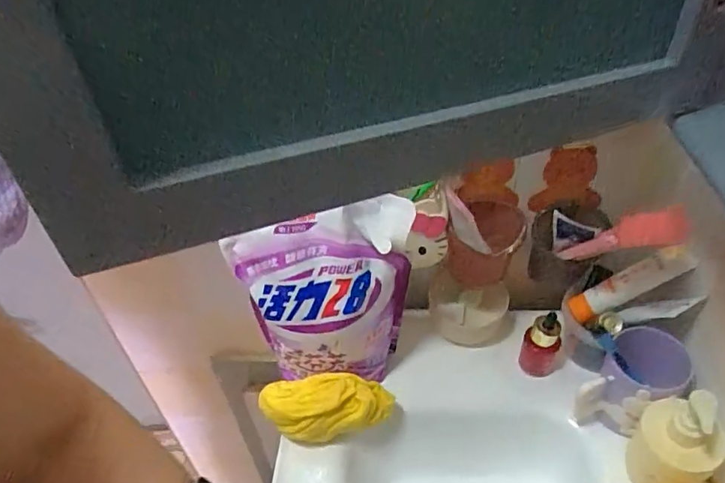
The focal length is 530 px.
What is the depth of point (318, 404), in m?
0.58
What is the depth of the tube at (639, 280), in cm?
64.5
